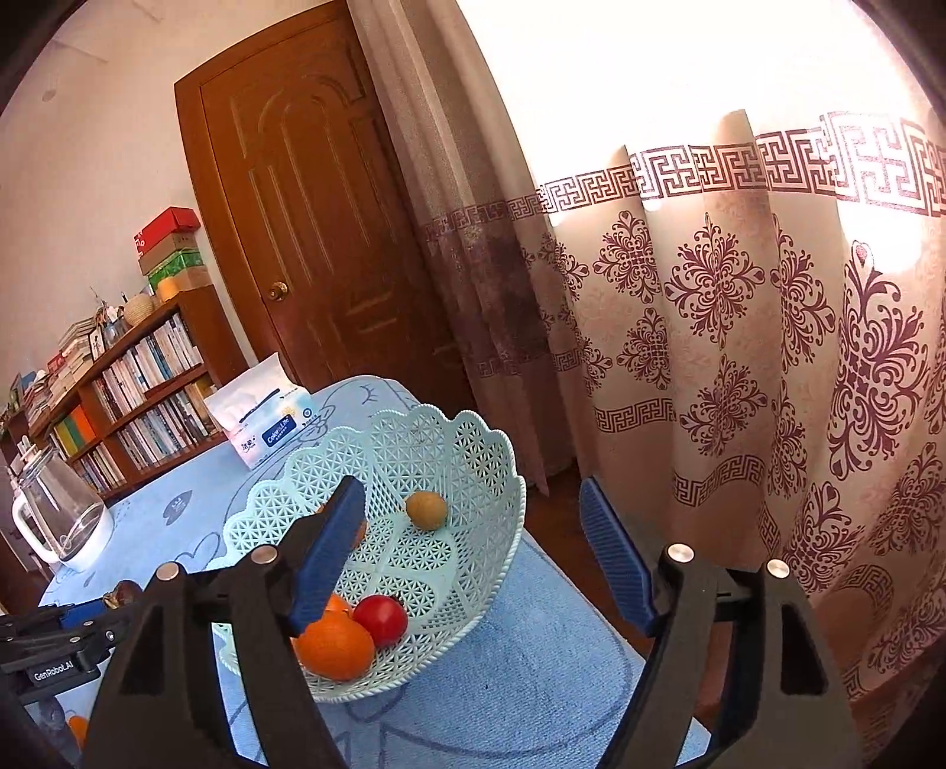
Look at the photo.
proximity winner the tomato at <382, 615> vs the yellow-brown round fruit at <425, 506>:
tomato
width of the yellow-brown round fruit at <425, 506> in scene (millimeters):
27
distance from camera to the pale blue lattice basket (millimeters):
196
